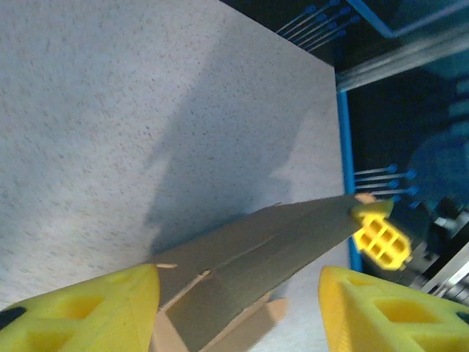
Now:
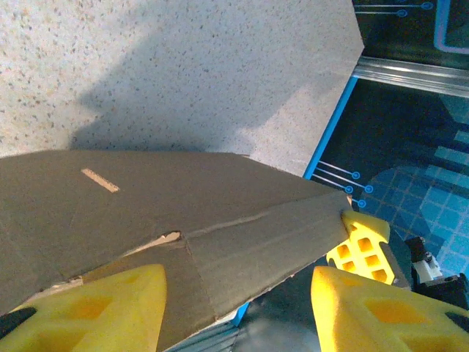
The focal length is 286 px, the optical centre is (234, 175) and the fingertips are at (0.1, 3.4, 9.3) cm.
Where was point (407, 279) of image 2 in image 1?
[419, 237]
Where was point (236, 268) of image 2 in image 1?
[252, 277]
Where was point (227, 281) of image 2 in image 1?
[247, 286]
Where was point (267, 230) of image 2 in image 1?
[275, 247]
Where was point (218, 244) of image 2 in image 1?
[236, 267]
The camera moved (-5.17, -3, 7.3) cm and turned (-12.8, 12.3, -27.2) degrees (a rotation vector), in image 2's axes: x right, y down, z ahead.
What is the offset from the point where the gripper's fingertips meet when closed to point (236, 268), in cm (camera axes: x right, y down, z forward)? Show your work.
Match in image 1: (252, 277)
Lens distortion: small
With the camera's turn undone = (252, 277) rotated by (12.8, -12.3, 27.2) degrees = (160, 196)
Disparity in x = 160 - 236 = -76 px
Pixels from centre = 160 - 234 = -74 px
Depth = (focal length · move right - pixels from centre · move ahead) / disparity = (286 · (-5.17) - (-74) · 7.3) / (-76) = (-1478.62 - (-540.2)) / (-76) = -938.42 / (-76) = 12.3 cm
Right of the camera = (x - centre x) · depth / focal length = (236 - 234) · 12.3 / 286 = 0.1 cm
Down from the camera = (y - centre y) · depth / focal length = (268 - 175) · 12.3 / 286 = 4.0 cm
From the fingertips = (right, down, depth) - fingertips = (0.1, 4.0, 12.3) - (0.1, 3.4, 9.3) = (0.0, 0.6, 3.0) cm
Between the fingers? no
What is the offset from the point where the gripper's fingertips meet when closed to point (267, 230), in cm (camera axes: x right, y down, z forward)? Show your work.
Match in image 1: (275, 247)
Lens distortion: small
With the camera's turn undone = (275, 247) rotated by (12.8, -12.3, 27.2) degrees = (193, 180)
Disparity in x = 193 - 267 = -74 px
Pixels from centre = 193 - 234 = -41 px
Depth = (focal length · move right - pixels from centre · move ahead) / disparity = (286 · (-5.17) - (-41) · 7.3) / (-74) = (-1478.62 - (-299.3)) / (-74) = -1179.32 / (-74) = 15.9 cm
Right of the camera = (x - centre x) · depth / focal length = (267 - 234) · 15.9 / 286 = 1.8 cm
Down from the camera = (y - centre y) · depth / focal length = (230 - 175) · 15.9 / 286 = 3.1 cm
From the fingertips = (right, down, depth) - fingertips = (1.8, 3.1, 15.9) - (0.1, 3.4, 9.3) = (1.7, -0.3, 6.6) cm
Between the fingers? no
